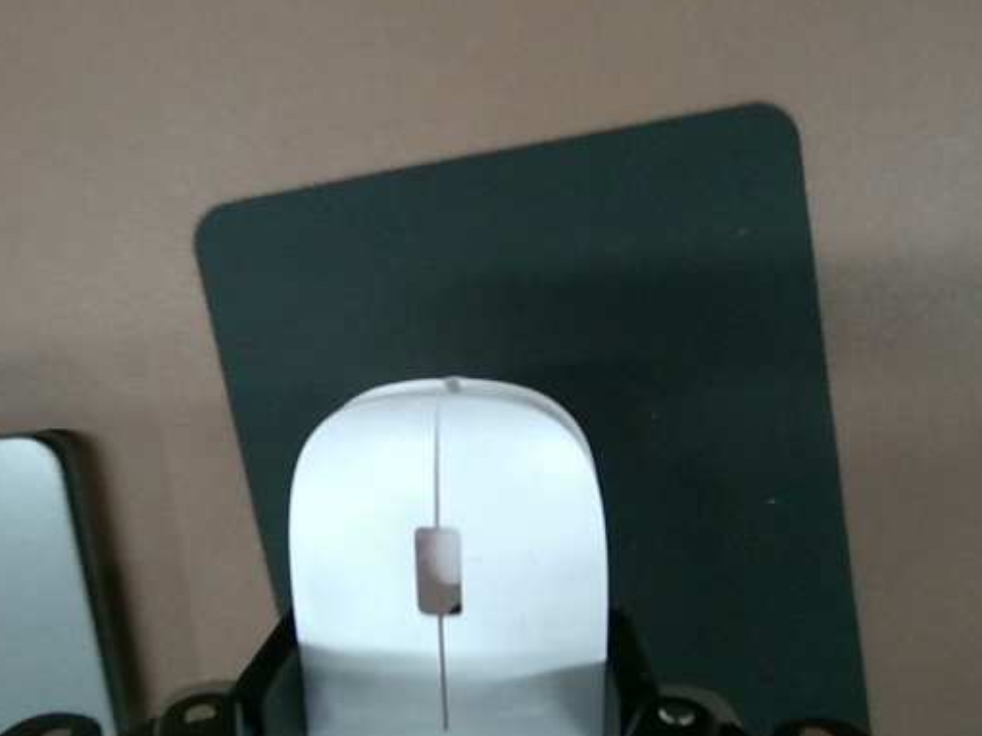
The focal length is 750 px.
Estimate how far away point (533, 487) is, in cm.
12.4
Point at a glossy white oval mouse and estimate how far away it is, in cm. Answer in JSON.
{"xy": [448, 562], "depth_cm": 12.5}
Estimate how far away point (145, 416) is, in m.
0.206
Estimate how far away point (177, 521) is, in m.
0.210
